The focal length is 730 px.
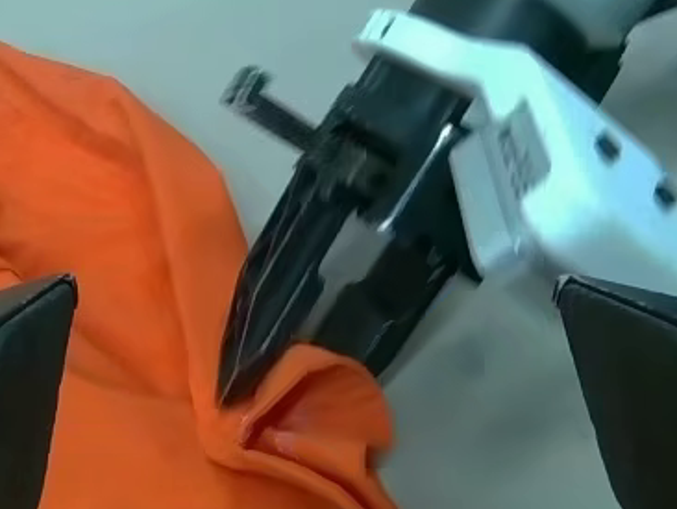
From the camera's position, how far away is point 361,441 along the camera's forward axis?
216 millimetres

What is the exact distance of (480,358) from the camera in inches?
10.03

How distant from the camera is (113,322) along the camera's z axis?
0.256 metres

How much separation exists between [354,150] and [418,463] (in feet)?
0.335

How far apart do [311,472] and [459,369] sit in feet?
0.231

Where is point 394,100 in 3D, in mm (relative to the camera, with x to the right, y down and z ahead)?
(14, -39, 187)

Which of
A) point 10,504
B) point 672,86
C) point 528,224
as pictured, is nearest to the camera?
point 10,504

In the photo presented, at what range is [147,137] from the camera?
0.977ft

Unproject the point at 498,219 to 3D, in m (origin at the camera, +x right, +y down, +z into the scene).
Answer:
(0.033, -0.007, 0.157)

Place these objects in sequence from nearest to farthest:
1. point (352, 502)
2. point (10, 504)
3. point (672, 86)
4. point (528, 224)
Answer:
point (10, 504), point (528, 224), point (352, 502), point (672, 86)

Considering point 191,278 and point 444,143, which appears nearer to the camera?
point 444,143

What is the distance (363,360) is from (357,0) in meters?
0.248

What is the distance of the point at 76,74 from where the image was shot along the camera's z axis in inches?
12.96

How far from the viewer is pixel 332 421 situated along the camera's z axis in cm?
21.6

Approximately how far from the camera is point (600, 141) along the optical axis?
0.160 metres

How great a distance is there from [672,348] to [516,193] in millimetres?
73

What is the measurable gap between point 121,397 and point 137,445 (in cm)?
1.8

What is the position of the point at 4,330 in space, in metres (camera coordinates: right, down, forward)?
(-0.036, 0.008, 0.075)

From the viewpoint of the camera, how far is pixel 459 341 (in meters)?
0.260

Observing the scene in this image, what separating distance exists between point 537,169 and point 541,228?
13 millimetres

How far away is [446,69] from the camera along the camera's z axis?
0.175 metres

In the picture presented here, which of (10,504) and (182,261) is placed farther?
(182,261)

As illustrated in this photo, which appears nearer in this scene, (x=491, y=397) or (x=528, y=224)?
(x=528, y=224)
